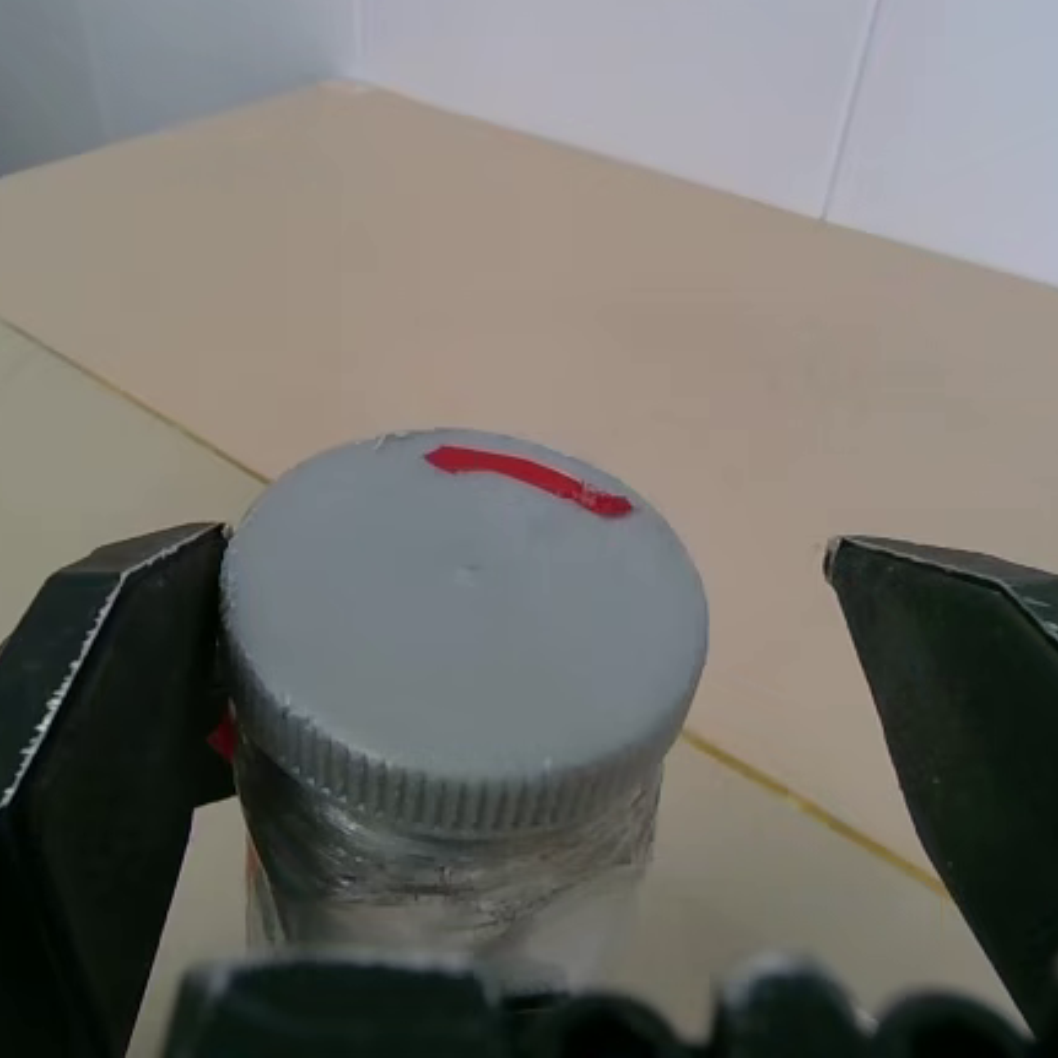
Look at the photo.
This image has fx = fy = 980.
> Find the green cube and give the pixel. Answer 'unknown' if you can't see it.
unknown
